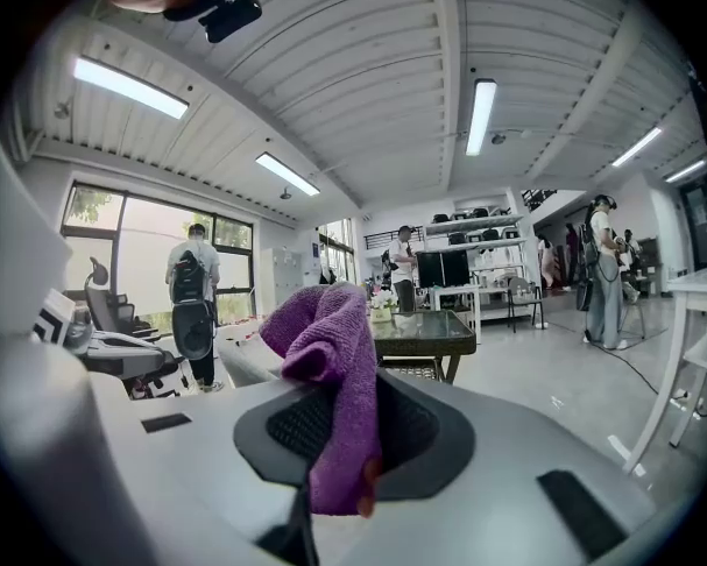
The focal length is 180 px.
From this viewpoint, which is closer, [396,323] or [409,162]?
[396,323]

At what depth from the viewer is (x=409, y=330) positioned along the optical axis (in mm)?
774

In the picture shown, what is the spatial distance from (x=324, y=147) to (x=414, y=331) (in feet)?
8.98

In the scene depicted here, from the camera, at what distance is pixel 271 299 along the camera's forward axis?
3453mm

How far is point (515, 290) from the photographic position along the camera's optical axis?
2139mm

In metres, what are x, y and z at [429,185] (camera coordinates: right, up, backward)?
(1.638, 2.133, -3.374)

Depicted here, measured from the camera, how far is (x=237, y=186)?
2760 mm

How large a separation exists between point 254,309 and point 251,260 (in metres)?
1.12

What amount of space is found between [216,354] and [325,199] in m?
3.69

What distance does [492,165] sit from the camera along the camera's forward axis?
244.3cm

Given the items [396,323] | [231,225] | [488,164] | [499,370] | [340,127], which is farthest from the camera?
[231,225]

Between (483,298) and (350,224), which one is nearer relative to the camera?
(483,298)

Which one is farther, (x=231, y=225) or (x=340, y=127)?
(x=231, y=225)

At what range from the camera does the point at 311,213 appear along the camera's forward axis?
14.654 ft

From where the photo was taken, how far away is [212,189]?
2534 millimetres

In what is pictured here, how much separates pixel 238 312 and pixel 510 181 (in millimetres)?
6448

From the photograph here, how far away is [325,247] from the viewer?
5.91 m

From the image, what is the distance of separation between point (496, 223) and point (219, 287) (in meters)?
5.48

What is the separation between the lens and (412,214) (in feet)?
18.97

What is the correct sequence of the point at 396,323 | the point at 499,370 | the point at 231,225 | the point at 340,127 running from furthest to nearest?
the point at 231,225 > the point at 340,127 > the point at 499,370 > the point at 396,323

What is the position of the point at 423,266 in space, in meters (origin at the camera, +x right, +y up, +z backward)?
(0.910, 0.222, -2.193)

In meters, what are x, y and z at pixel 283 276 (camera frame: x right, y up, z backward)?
(-1.517, 0.139, -3.702)

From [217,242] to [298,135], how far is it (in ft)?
8.47
